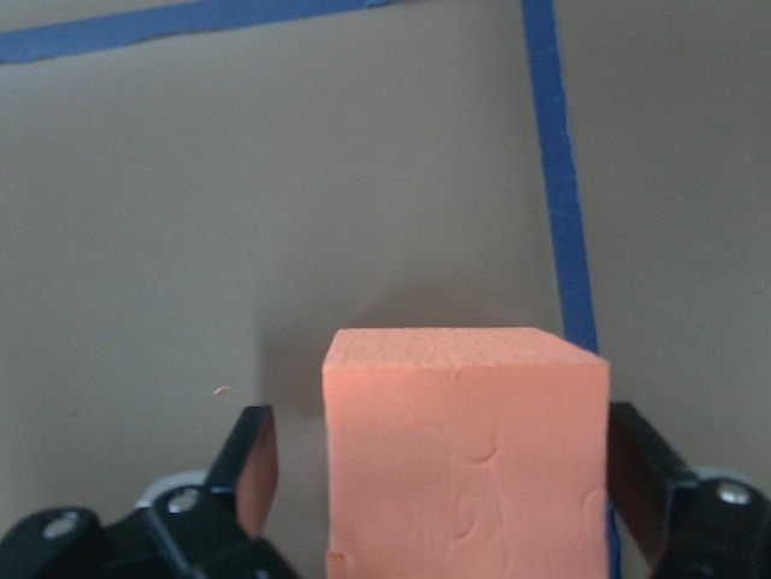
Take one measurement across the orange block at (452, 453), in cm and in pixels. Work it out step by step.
Actual size ≈ 5.5 cm
Edges: (329, 453), (605, 453)
Size in pixels = 605 - 329 = 276 px
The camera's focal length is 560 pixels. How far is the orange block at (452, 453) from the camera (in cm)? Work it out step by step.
Depth = focal length × actual size / size in pixels = 560 × 5.5 / 276 = 11.2 cm
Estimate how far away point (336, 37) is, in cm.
16.7
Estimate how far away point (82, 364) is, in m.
0.169
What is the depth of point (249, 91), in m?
0.167
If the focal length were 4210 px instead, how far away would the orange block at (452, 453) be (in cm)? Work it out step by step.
Depth = focal length × actual size / size in pixels = 4210 × 5.5 / 276 = 83.9 cm
